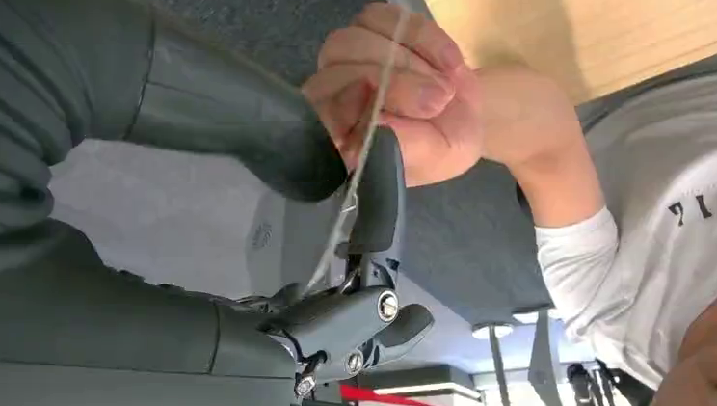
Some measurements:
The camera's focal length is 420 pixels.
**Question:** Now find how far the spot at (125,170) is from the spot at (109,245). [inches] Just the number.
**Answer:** 34.4

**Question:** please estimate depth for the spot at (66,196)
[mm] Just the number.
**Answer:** 2028

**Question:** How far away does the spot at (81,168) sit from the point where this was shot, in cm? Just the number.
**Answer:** 184.5

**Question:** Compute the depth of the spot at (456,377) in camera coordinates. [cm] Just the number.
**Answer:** 463.9

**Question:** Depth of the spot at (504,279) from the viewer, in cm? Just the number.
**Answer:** 274.9

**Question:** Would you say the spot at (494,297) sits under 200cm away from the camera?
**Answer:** no

